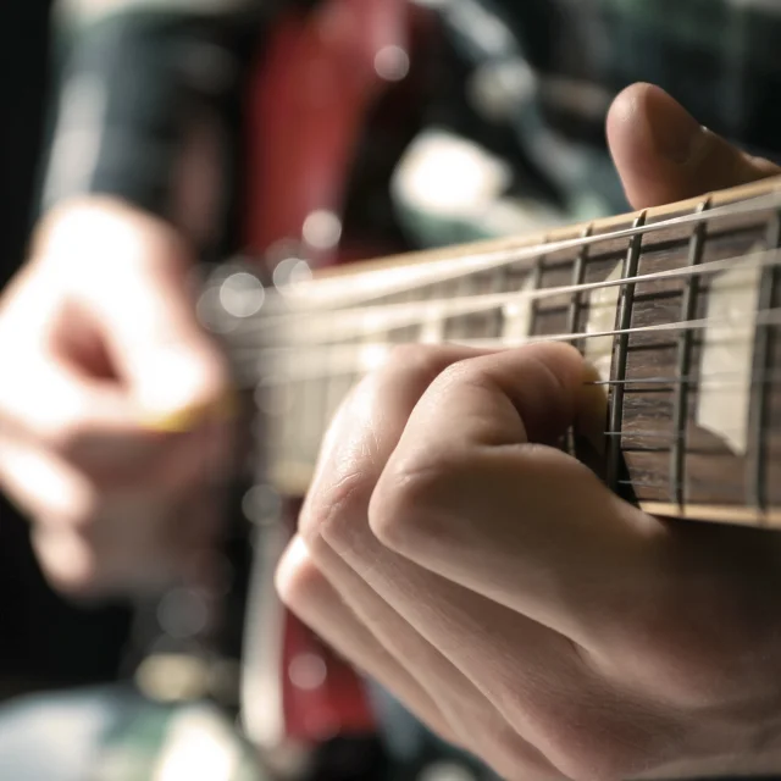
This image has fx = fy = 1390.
At what distance from the camera does the fret wire near (685,369) appear? [mm]
=> Its depth is about 214 millimeters.
I need the length of the fret wire near (685,369). [mm]
=> About 47 millimeters.
